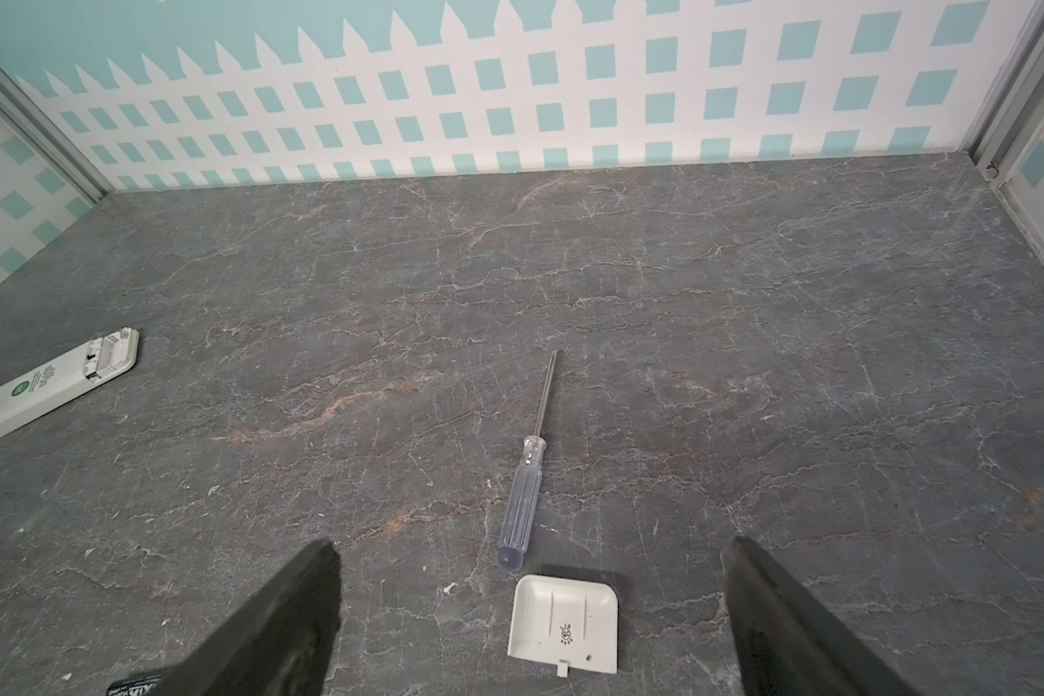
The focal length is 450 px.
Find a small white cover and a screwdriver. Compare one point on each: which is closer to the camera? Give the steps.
Small white cover: pixel (563, 612), depth ≈ 23.6 cm
Screwdriver: pixel (523, 501), depth ≈ 27.4 cm
Depths: 23.6 < 27.4
Answer: small white cover
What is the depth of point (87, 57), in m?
0.585
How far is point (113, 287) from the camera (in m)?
0.533
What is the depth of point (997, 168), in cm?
41.3
